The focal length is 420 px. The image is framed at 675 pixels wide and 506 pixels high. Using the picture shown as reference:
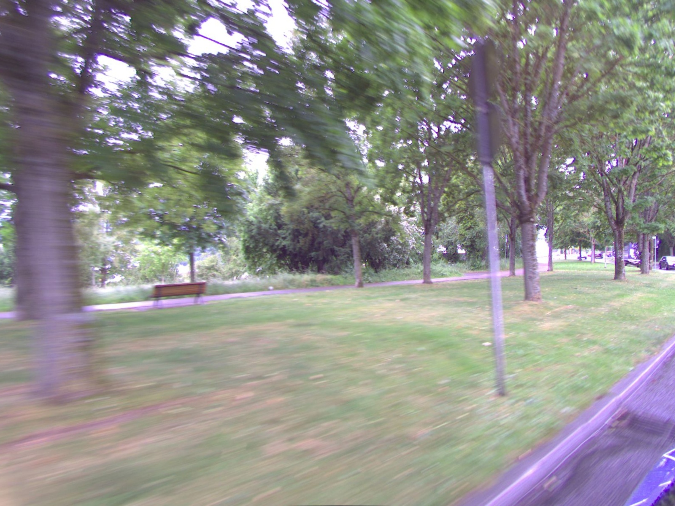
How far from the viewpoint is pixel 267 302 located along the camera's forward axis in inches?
470

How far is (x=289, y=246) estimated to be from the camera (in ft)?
85.1

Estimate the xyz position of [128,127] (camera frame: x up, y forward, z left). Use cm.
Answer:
(129, 451, 225)

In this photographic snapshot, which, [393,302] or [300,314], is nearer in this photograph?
[300,314]

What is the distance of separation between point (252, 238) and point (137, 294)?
10857mm

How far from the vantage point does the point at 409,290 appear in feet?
49.9

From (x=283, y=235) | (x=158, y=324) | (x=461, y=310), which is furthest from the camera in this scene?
(x=283, y=235)

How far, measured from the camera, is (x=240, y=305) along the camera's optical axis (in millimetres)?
11326

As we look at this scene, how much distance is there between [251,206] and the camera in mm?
28399

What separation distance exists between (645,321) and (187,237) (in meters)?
16.5

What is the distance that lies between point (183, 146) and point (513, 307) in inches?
310

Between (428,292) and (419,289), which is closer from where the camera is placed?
(428,292)

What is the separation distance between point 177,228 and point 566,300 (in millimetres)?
15943

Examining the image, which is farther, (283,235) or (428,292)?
(283,235)

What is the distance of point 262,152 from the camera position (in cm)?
629

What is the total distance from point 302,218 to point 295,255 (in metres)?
5.09

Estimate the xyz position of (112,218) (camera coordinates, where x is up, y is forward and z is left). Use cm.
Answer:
(108, 1372, 733)

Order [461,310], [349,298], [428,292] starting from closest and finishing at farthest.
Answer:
[461,310] < [349,298] < [428,292]

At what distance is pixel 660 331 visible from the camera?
24.0 feet

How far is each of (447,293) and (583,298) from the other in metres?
3.83

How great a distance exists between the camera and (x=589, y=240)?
60.5 m

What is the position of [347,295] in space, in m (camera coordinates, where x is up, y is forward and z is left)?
(-1.38, 13.94, -0.33)

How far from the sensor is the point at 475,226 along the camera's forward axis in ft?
131
